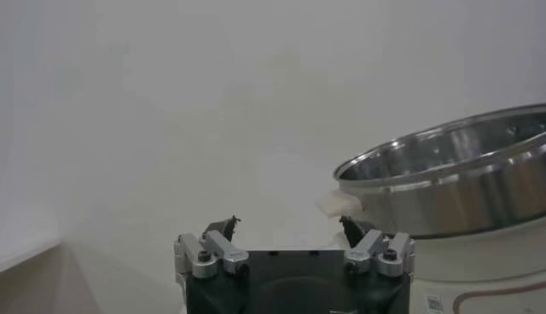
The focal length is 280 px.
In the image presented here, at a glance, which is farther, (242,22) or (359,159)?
(242,22)

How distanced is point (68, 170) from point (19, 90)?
0.663 ft

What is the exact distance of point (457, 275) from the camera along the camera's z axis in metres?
0.283

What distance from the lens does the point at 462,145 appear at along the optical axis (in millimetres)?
463

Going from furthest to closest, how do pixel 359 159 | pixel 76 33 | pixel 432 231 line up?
pixel 76 33 > pixel 359 159 > pixel 432 231

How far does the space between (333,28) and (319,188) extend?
1.201ft

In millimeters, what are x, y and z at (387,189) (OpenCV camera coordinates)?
(120, 33, 296)

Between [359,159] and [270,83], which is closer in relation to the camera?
[359,159]

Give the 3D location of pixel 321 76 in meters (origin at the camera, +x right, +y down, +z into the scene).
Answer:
(0.106, -0.185, 0.635)

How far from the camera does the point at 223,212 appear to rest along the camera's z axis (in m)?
0.673

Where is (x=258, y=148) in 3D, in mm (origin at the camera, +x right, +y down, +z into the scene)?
(-38, -24, 653)

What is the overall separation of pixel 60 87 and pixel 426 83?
2.728 feet

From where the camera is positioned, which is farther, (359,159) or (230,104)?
(230,104)

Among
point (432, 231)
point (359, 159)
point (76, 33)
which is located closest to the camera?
point (432, 231)

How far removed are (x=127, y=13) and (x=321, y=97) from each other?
0.462 meters

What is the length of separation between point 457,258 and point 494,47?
607 mm

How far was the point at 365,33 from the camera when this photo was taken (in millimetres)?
627

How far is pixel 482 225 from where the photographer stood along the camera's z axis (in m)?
0.263

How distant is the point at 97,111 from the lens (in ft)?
2.069

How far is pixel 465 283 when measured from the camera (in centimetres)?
28.1

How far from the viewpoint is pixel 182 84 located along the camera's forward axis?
62.9cm

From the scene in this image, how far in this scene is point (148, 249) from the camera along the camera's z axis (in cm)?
67.8

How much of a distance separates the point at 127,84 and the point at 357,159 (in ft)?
1.711
